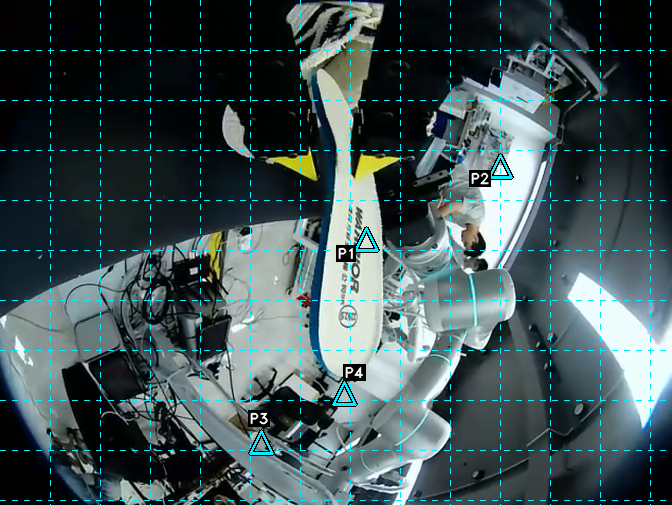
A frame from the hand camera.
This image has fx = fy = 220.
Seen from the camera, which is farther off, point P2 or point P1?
Farther: point P2

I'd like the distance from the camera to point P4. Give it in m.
That's 5.16 m.

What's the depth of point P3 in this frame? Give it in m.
Approximately 2.42 m.

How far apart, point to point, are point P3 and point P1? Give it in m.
About 3.93 m, straight-line.

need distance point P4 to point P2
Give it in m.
It's about 6.54 m.

